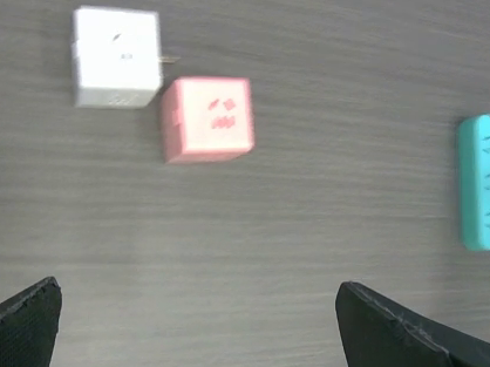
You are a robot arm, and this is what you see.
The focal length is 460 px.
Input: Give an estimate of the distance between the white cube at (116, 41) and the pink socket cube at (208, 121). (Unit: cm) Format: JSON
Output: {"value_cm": 9}
